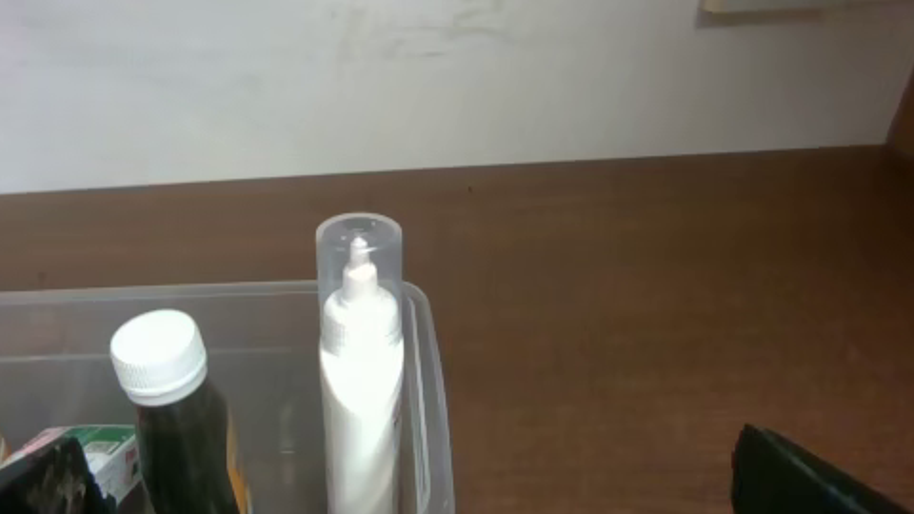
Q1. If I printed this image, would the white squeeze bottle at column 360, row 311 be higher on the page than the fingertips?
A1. Yes.

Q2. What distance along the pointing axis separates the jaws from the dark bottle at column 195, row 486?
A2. 8.5 cm more.

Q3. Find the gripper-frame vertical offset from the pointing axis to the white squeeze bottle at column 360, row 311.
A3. Go 3.6 cm down.

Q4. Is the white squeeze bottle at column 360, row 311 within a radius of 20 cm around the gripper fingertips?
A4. Yes.

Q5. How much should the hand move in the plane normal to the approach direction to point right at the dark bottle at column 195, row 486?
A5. It's 6.6 cm left and 9.1 cm down in the gripper's frame.

